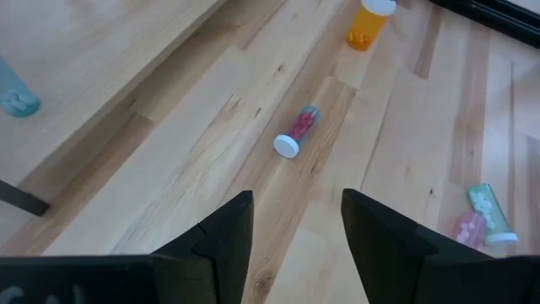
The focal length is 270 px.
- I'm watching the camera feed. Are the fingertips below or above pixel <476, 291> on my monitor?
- Above.
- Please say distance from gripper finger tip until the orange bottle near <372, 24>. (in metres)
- Approx. 0.359 metres.
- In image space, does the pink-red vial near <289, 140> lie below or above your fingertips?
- Above.
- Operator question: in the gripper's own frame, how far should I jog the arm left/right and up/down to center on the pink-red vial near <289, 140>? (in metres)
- Right by 0.007 metres and down by 0.025 metres.
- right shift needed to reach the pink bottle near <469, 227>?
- Yep.
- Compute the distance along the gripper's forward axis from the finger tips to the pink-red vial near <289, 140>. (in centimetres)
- Approx. 16.8 centimetres.
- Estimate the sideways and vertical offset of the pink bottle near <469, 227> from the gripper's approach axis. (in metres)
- Right by 0.195 metres and down by 0.112 metres.
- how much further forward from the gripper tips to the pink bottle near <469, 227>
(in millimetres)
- Approx. 144 millimetres.
